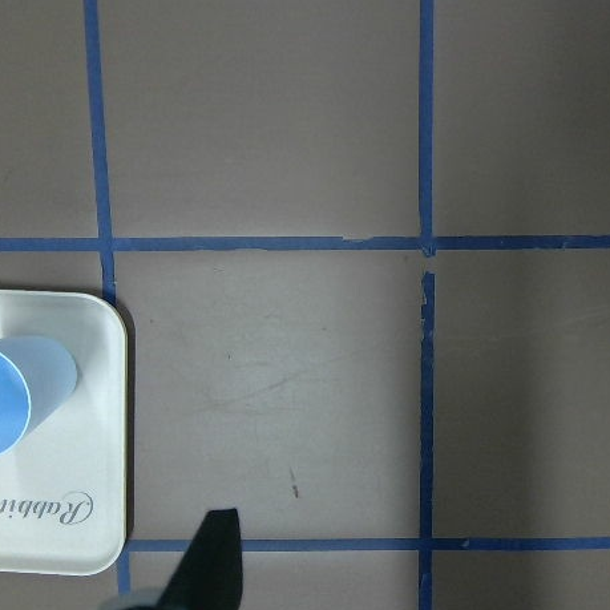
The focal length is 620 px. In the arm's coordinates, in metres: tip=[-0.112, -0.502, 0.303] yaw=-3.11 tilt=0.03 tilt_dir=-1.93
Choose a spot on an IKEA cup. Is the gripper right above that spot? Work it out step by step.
IKEA cup: pixel (15, 402)
Spot straight below the gripper: (391, 341)
Offset right in the picture ≈ -0.280 m
Offset up in the picture ≈ -0.036 m
Picture right, in the arm's axes = (cos(yaw), sin(yaw)) = (cos(-3.11), sin(-3.11)) = (-1.000, -0.032)
Picture up, in the arm's axes = (-sin(yaw), cos(yaw)) = (0.032, -1.000)
Move = offset right × picture right + offset up × picture up = -0.280 × (-1.000, -0.032) + (-0.036) × (0.032, -1.000) = (0.279, 0.045) m
New position = tip + move = (-0.112, -0.502) + (0.279, 0.045) = (0.167, -0.457) m
Distance to move = √(0.279² + 0.045²) = 0.283 m
Lined up (within 0.02 m)? 0.283 ≥ 0.02, so no
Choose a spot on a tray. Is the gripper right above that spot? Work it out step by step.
Tray: pixel (41, 508)
Spot straight below the gripper: (391, 341)
Offset right in the picture ≈ -0.278 m
Offset up in the picture ≈ -0.126 m
Picture right, in the arm's axes = (cos(yaw), sin(yaw)) = (cos(-3.11), sin(-3.11)) = (-1.000, -0.032)
Picture up, in the arm's axes = (-sin(yaw), cos(yaw)) = (0.032, -1.000)
Move = offset right × picture right + offset up × picture up = -0.278 × (-1.000, -0.032) + (-0.126) × (0.032, -1.000) = (0.274, 0.135) m
New position = tip + move = (-0.112, -0.502) + (0.274, 0.135) = (0.162, -0.367) m
Distance to move = √(0.274² + 0.135²) = 0.305 m
Lined up (within 0.02 m)? 0.305 ≥ 0.02, so no
